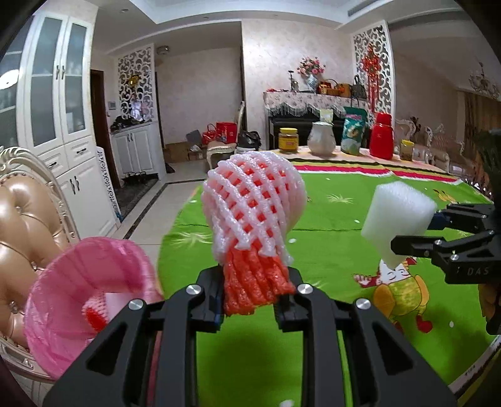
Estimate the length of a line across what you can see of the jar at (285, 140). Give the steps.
True span ≈ 9.6 cm
Opposite edges: (277, 140), (299, 140)
Span in the image = 299 - 277 = 22 px
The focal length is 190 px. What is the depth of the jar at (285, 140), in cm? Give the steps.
Depth = focal length * true span / span in the image = 190 * 9.6 / 22 = 82.9 cm
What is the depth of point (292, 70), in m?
2.231
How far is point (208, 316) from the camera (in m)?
0.068
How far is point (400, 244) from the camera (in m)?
0.128
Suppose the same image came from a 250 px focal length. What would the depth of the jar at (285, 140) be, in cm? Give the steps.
Depth = focal length * true span / span in the image = 250 * 9.6 / 22 = 109.1 cm
